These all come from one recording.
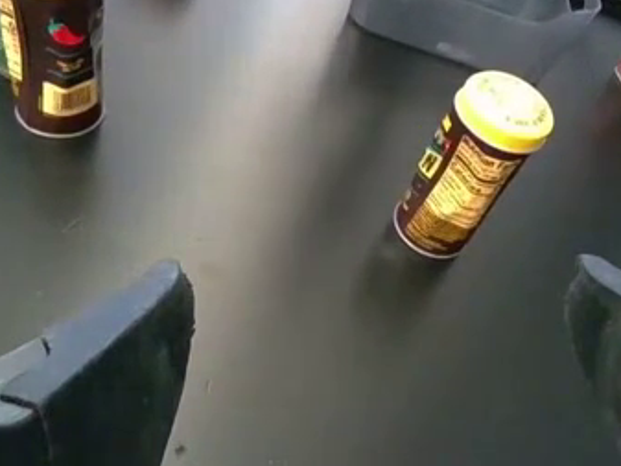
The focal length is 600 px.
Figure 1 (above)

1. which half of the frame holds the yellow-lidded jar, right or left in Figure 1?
Right.
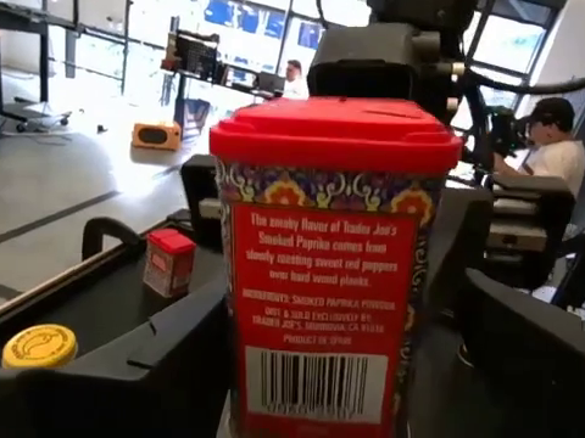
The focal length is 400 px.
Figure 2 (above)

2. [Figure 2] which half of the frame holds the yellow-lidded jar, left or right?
Left.
